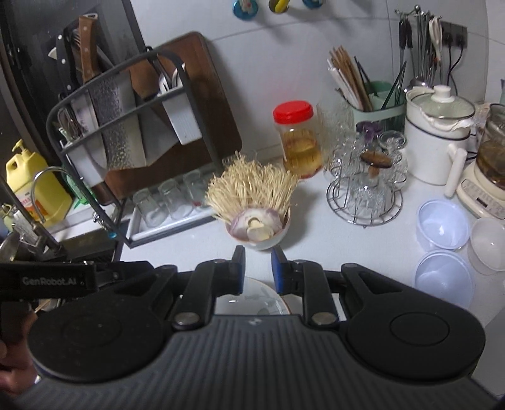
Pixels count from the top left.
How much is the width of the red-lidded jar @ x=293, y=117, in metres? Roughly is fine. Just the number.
0.08
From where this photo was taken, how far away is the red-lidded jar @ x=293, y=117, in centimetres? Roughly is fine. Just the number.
47
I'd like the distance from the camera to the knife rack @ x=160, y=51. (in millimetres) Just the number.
322
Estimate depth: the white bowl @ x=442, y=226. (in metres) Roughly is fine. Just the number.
0.35
